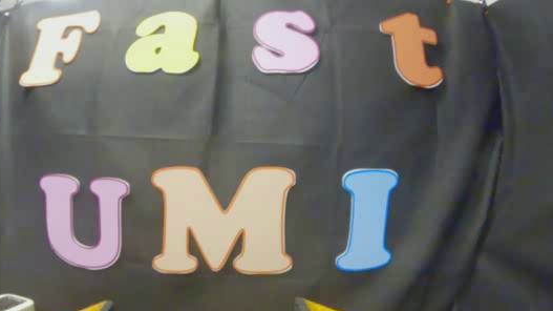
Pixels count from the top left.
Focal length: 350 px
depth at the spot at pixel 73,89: 0.946 m
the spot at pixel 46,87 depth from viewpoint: 0.941 m
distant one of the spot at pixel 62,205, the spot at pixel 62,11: the spot at pixel 62,11
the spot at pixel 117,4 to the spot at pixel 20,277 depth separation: 0.306 m
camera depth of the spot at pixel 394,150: 1.011 m
